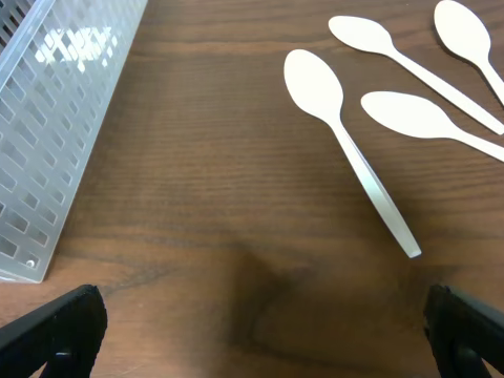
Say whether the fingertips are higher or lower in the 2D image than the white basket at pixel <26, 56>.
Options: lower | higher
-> lower
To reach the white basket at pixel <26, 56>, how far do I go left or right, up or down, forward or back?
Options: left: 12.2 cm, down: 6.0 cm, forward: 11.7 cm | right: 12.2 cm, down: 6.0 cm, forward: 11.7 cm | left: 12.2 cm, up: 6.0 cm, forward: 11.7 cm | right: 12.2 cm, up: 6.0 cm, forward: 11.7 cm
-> left: 12.2 cm, up: 6.0 cm, forward: 11.7 cm
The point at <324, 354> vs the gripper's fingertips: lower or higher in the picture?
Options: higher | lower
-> lower
